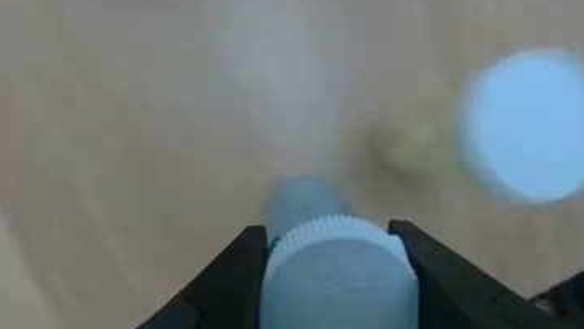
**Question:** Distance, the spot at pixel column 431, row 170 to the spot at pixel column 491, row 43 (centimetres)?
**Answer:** 8.3 cm

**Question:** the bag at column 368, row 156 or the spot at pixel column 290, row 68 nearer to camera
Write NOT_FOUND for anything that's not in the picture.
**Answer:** NOT_FOUND

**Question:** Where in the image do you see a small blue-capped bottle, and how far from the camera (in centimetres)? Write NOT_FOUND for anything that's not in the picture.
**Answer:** column 338, row 303, 8.2 cm

